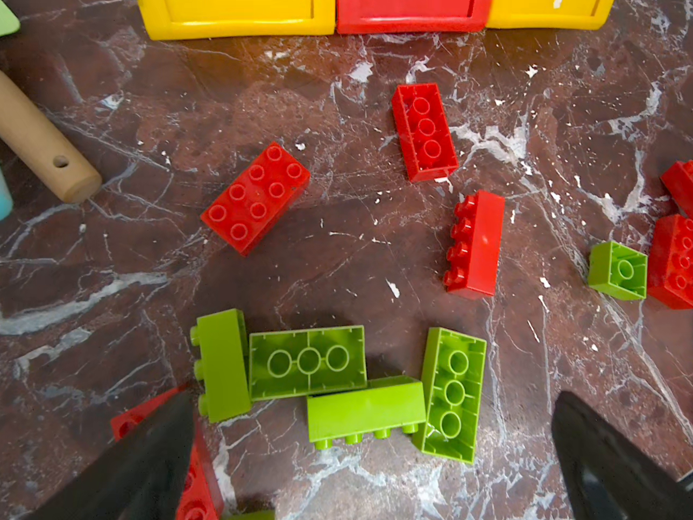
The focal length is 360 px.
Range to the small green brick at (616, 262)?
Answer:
About 26.8 centimeters.
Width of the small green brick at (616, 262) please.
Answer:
Somewhere near 4.1 centimeters.
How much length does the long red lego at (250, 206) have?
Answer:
Approximately 6.3 centimeters.
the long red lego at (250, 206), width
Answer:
I'd estimate 3.5 centimeters.
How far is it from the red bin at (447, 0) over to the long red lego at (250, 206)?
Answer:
The distance is about 20.1 centimeters.
